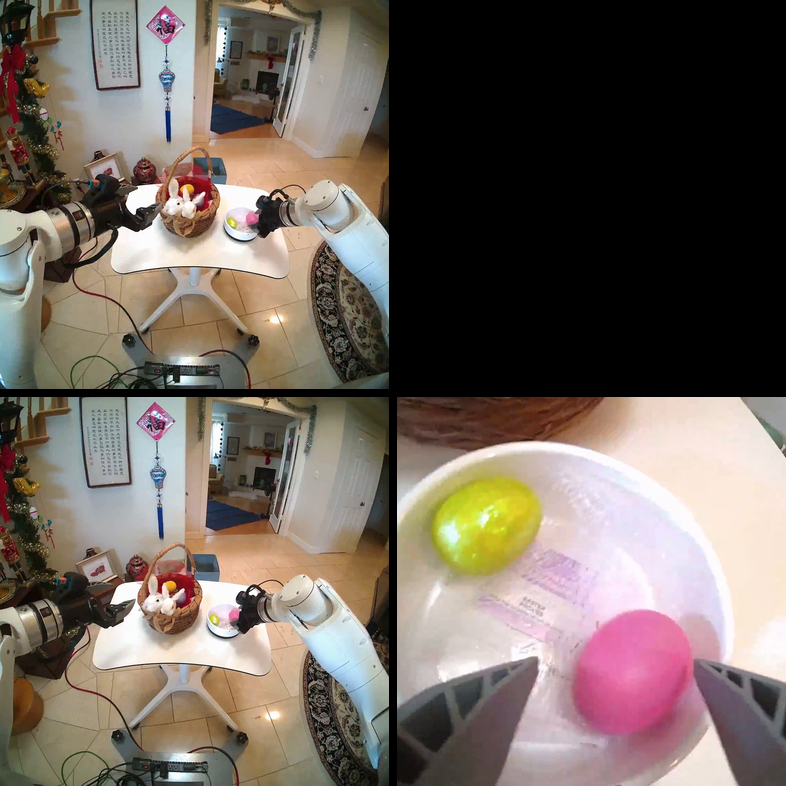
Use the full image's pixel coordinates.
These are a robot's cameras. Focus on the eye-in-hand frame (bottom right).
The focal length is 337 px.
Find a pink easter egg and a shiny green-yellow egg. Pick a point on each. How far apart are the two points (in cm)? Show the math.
Pink easter egg: pixel (631, 671), depth: about 11.7 cm
Shiny green-yellow egg: pixel (487, 524), depth: about 12.0 cm
Offset across the image: about 7.3 cm
Depth offset = 12.0 - 11.7 = 0.3 cm
Total distance = sqrt(offset across the image^2 + depth offset^2) = sqrt(7.3^2 + 0.3^2) = 7.3 cm
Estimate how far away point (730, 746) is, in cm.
9.1
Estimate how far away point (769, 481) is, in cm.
29.0
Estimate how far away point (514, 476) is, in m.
0.143
